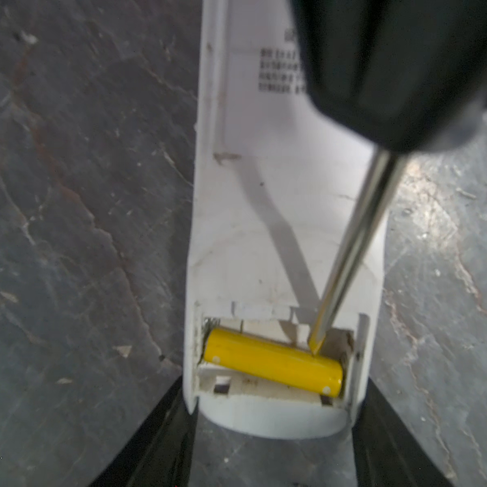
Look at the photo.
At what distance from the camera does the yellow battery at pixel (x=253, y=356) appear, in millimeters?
About 83mm.

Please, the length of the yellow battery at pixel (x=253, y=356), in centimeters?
About 4.3cm.

